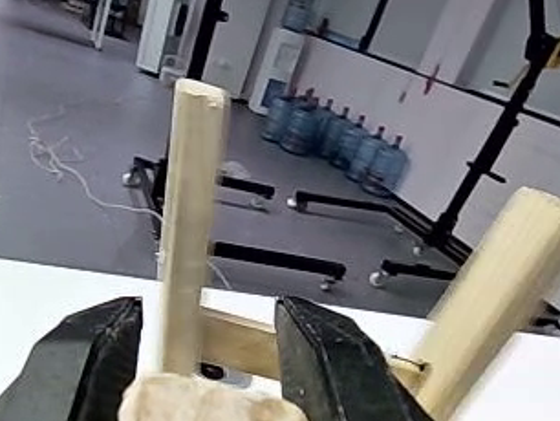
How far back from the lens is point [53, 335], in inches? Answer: It's about 2.9 in away.
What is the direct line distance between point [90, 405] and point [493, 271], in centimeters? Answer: 13.1 cm or so.
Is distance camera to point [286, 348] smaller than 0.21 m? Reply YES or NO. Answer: YES
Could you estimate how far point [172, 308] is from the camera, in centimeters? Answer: It's about 13.9 cm away.
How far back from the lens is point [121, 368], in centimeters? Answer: Roughly 7.5 cm.
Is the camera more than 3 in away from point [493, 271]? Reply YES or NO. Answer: YES
